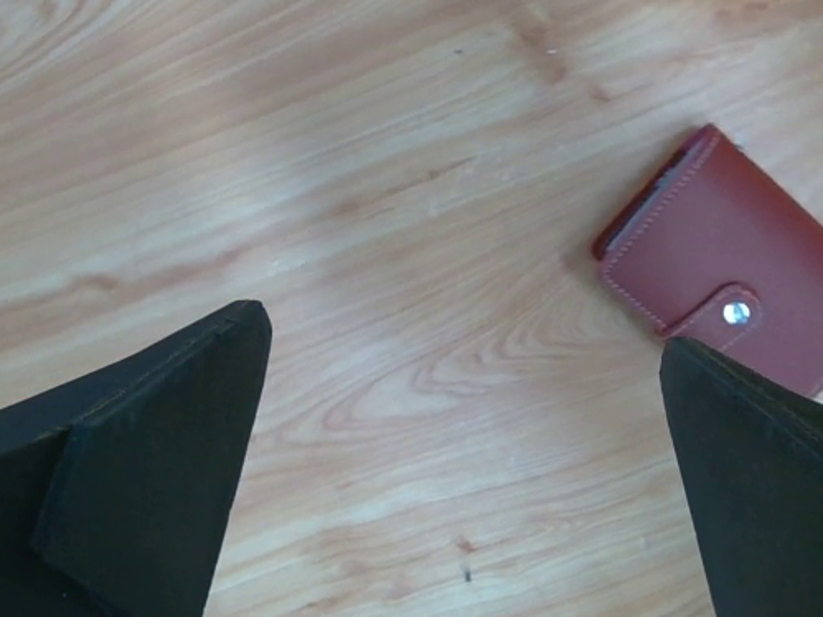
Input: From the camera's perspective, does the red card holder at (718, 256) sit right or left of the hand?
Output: right
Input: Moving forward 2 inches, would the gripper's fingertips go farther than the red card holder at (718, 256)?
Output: No.
